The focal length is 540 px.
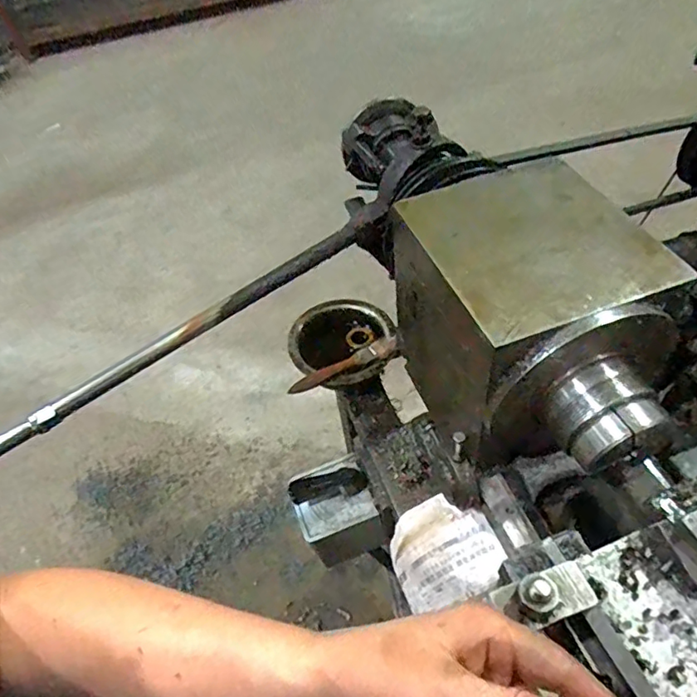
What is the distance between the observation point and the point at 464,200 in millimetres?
441

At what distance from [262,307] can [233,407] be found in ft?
1.225

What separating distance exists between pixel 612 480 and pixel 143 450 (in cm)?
139.0

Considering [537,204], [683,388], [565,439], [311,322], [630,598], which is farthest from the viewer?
[311,322]

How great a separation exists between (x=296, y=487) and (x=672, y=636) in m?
0.414

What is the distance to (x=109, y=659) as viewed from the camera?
0.911 ft

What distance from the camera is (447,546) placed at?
54.5 cm

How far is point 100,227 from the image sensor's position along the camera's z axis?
2388 millimetres

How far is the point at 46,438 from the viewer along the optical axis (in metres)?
1.569

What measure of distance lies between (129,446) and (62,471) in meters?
0.186

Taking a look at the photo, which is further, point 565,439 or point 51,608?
point 565,439

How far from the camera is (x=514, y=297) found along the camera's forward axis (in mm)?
363

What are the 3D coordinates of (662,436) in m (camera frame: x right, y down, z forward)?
(0.355, 0.099, 0.613)

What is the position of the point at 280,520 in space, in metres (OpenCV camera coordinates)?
(-0.171, 0.437, 1.377)

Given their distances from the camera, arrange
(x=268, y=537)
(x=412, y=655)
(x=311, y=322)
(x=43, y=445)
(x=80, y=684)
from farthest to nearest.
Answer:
(x=43, y=445) → (x=268, y=537) → (x=311, y=322) → (x=80, y=684) → (x=412, y=655)

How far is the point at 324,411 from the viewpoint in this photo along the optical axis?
1.544 m

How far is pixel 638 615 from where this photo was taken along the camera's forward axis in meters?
0.327

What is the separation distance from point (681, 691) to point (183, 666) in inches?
10.60

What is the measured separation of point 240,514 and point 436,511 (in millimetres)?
946

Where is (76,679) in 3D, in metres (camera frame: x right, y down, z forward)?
(-0.141, 0.171, 0.281)

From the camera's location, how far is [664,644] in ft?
1.034

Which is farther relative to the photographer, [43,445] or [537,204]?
[43,445]

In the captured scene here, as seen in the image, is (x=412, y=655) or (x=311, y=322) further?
(x=311, y=322)
